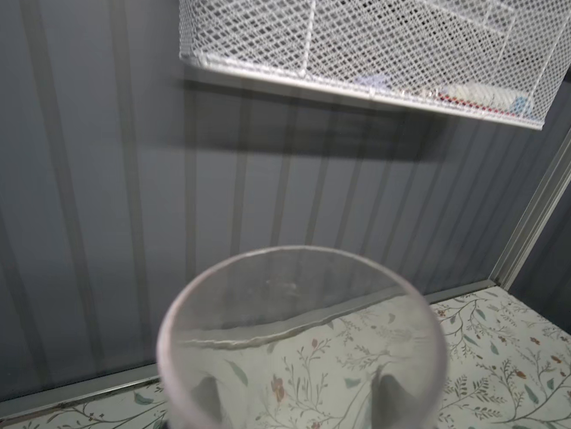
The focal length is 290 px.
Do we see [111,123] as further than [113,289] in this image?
No

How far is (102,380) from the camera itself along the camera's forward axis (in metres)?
0.368

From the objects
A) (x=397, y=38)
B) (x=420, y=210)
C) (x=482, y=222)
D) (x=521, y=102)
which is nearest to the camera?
(x=397, y=38)

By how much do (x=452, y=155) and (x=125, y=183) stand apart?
1.582 ft

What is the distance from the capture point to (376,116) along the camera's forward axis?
388mm

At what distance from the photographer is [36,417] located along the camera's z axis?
31.9cm

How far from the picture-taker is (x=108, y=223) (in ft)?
1.030

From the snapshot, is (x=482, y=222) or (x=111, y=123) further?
(x=482, y=222)

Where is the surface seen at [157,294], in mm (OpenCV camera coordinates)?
(-163, 96, 372)

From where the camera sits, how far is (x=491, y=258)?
702 millimetres

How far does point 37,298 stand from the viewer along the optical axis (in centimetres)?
31.7

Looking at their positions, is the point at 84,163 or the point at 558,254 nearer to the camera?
the point at 84,163

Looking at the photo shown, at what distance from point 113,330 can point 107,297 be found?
52 mm

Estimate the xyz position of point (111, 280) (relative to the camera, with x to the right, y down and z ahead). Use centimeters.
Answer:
(-20.1, 7.2, 34.1)

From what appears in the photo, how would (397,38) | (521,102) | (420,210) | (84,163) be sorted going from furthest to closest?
(420,210) → (521,102) → (84,163) → (397,38)

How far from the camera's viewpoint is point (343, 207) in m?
0.434

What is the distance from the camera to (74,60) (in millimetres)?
251

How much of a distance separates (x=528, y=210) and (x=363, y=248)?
1.551ft

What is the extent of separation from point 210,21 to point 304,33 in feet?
0.188

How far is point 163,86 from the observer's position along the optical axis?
282 mm

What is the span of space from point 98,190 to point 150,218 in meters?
0.055

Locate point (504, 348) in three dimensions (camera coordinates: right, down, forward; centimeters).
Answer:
(39.9, 22.8, 50.0)

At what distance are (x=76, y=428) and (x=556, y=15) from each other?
62.6 centimetres
